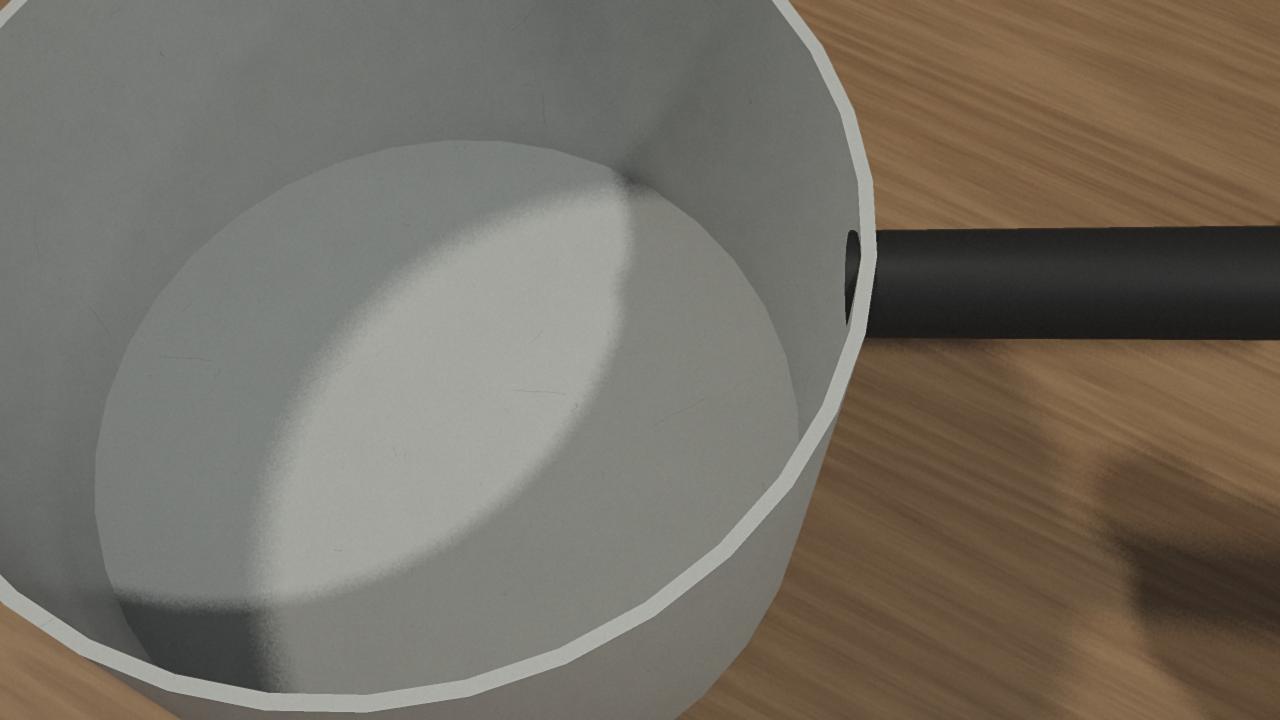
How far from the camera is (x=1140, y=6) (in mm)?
459

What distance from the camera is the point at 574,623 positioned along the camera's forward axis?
0.370m

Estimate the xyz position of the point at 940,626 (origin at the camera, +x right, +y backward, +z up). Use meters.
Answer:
(0.076, -0.373, -0.068)

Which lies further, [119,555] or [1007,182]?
[1007,182]

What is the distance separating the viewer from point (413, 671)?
36.6 cm

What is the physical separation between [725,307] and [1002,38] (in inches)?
5.12

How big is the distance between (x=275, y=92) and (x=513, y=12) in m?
0.069

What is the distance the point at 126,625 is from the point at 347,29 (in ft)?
0.534

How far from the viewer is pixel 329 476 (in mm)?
389

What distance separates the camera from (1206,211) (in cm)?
42.6

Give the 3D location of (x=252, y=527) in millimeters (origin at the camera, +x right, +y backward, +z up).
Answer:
(-101, -383, -44)

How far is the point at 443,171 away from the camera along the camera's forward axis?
43.1cm

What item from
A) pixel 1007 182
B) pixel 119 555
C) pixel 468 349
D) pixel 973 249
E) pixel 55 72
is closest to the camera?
pixel 973 249

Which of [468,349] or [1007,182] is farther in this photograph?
[1007,182]

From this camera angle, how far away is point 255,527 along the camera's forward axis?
38.3 cm

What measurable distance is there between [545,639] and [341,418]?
0.083 m

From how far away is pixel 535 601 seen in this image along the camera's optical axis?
0.373 metres

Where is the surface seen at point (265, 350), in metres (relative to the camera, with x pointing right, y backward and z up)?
(-0.103, -0.406, 0.003)

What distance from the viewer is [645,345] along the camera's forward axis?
405 millimetres

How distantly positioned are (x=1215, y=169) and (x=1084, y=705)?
0.168m

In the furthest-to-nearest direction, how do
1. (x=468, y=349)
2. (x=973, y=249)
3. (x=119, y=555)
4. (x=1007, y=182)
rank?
1. (x=1007, y=182)
2. (x=468, y=349)
3. (x=119, y=555)
4. (x=973, y=249)

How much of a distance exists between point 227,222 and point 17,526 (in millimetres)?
131

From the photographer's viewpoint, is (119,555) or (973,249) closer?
(973,249)
